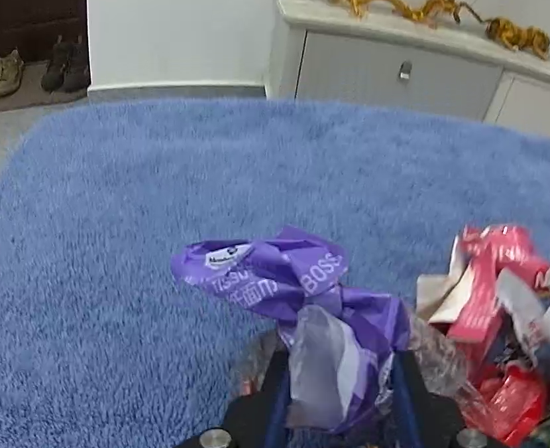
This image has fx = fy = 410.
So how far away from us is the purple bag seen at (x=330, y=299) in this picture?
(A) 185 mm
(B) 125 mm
(B)
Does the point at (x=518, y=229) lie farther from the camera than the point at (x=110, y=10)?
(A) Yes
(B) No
(B)
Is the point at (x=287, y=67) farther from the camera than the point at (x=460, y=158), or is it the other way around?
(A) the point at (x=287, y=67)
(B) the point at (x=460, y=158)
(A)
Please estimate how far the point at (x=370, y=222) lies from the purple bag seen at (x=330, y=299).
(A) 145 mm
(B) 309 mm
(A)
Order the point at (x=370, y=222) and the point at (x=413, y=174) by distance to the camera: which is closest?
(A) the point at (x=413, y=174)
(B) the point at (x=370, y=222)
(B)
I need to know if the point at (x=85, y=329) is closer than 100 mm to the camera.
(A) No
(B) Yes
(A)
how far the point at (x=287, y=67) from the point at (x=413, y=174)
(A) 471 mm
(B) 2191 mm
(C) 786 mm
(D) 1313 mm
(C)
